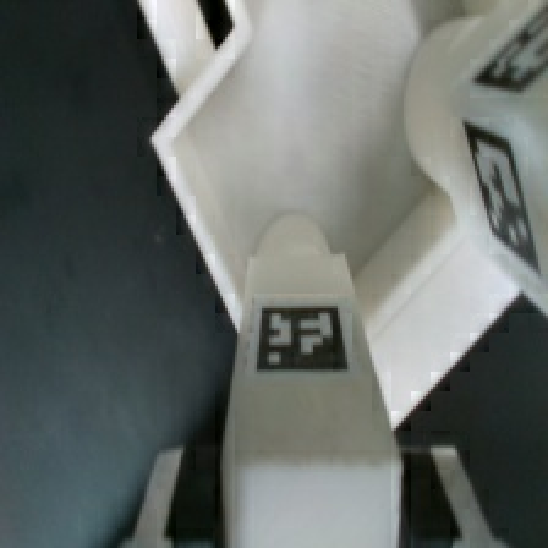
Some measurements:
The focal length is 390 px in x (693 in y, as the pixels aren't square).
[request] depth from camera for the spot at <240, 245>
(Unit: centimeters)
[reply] I'd estimate 14.9 cm.
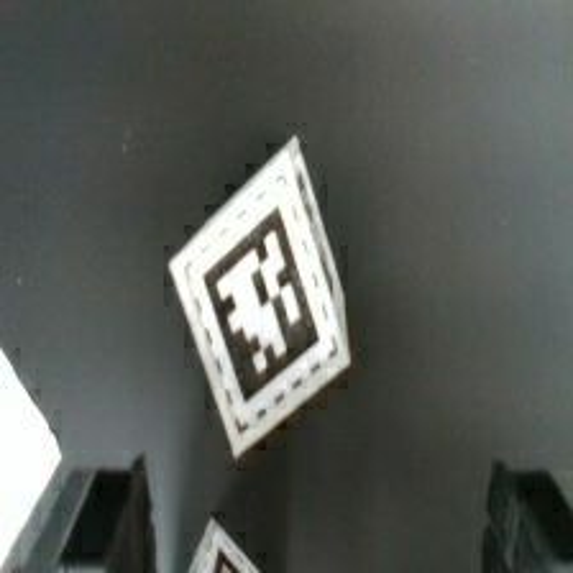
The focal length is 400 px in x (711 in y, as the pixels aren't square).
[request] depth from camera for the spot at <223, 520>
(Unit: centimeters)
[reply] I'd estimate 13.5 cm.
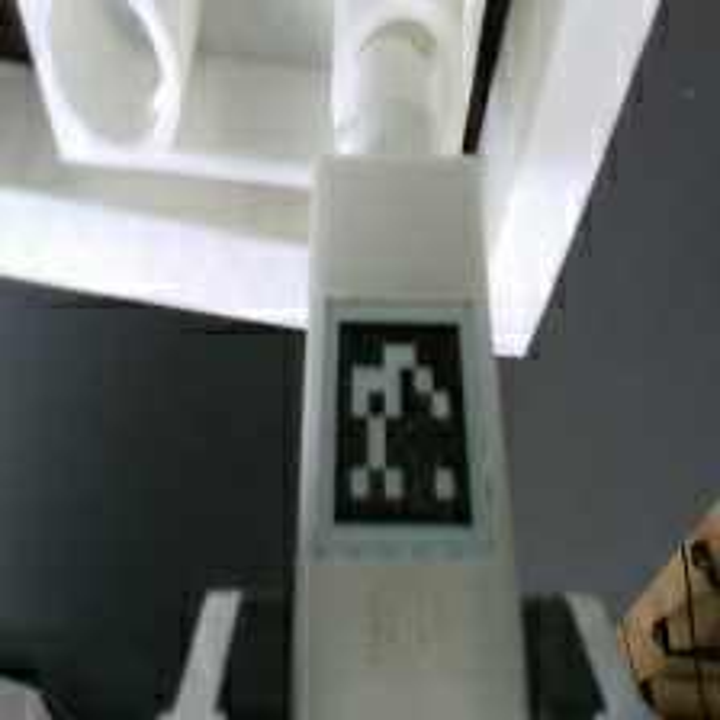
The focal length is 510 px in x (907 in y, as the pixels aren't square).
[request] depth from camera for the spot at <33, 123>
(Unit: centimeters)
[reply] I'd estimate 14.3 cm.
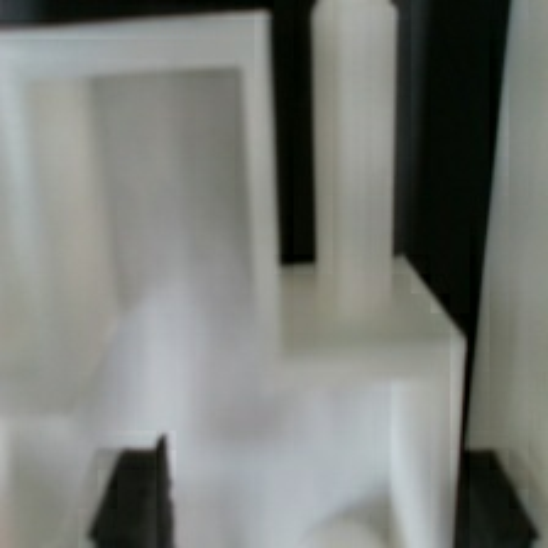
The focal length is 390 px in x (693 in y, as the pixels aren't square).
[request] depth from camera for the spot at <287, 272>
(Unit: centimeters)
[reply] I'd estimate 8.9 cm.
